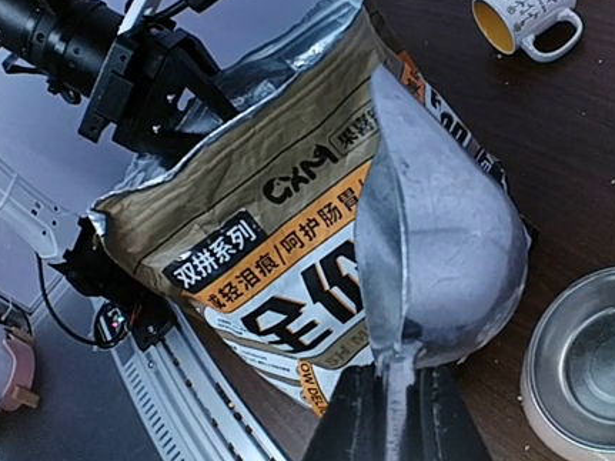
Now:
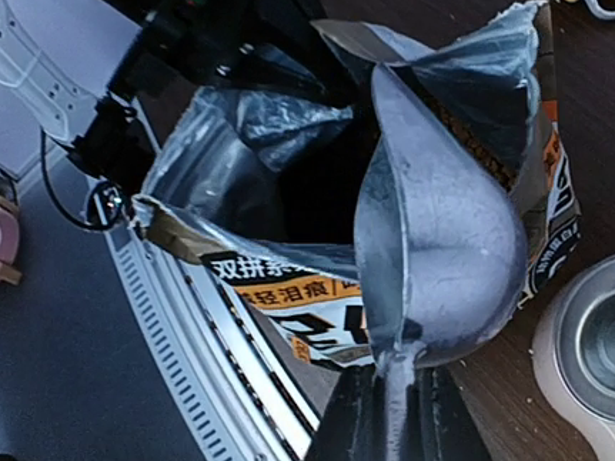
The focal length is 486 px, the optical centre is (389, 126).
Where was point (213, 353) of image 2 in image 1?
[214, 446]
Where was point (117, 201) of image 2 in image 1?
[120, 320]
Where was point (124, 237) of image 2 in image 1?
[128, 351]
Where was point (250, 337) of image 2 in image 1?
[249, 429]
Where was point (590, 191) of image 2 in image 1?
[550, 227]
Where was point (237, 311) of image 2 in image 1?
[235, 406]
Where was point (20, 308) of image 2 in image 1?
[40, 429]
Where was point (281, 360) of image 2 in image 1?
[279, 445]
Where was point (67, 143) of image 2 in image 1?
[59, 259]
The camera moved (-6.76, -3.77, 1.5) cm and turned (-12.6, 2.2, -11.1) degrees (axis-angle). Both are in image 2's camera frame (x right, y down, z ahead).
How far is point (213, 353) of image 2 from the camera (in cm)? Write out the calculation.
Same point in image 1: (214, 446)
Lens distortion: too large to triangulate
Depth by eye ~ 44.4 cm
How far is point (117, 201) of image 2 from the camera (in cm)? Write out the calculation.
Same point in image 1: (120, 320)
Lens distortion: too large to triangulate
Depth by eye ~ 58.3 cm
